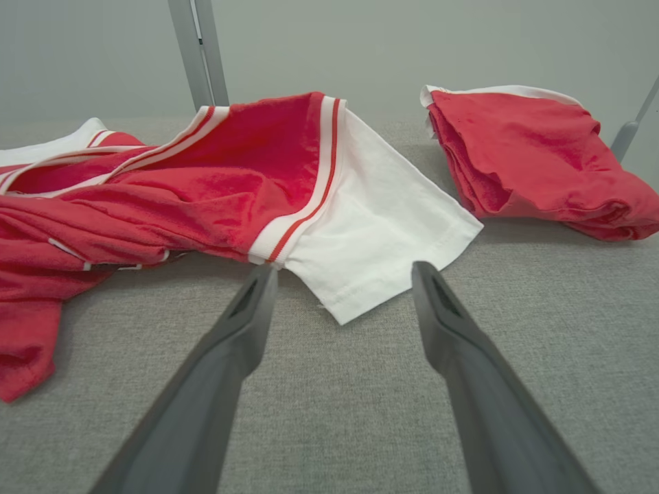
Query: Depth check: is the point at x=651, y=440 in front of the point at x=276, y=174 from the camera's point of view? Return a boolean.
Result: true
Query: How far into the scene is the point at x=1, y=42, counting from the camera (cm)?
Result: It's about 62.0 cm away.
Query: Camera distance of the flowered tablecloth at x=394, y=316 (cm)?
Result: No flowered tablecloth in view, so I can't say.
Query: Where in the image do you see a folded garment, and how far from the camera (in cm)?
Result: x=531, y=158, 25.2 cm
